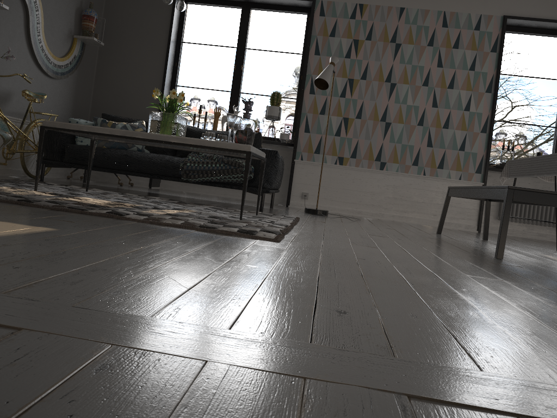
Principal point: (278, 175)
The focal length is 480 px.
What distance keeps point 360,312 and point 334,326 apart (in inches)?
7.0

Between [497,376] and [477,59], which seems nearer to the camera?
[497,376]

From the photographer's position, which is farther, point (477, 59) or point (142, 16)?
point (142, 16)

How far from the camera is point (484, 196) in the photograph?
3.43 metres

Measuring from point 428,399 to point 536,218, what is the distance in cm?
600

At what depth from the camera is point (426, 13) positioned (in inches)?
232

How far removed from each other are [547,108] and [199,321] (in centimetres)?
3991

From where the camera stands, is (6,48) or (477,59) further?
(477,59)

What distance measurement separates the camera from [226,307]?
3.55 feet

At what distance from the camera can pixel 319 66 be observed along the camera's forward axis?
6.02 metres

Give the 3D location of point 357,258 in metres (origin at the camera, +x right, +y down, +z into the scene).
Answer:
(0.35, 0.37, 2.16)

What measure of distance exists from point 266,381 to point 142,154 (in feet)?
13.5

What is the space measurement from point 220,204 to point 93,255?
329 cm

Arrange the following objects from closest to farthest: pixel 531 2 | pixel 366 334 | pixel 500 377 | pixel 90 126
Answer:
pixel 500 377 < pixel 366 334 < pixel 90 126 < pixel 531 2

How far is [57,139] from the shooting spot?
462cm

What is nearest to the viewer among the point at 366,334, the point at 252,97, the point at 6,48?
the point at 366,334

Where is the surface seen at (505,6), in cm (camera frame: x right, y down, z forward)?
(274, -205, 581)

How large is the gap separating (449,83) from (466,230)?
179cm

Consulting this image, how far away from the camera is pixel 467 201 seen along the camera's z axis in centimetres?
579

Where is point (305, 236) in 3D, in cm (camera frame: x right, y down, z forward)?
(16, 35, 282)

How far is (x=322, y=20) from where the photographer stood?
6.04m

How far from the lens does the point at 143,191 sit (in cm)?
532

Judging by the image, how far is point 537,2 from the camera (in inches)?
227
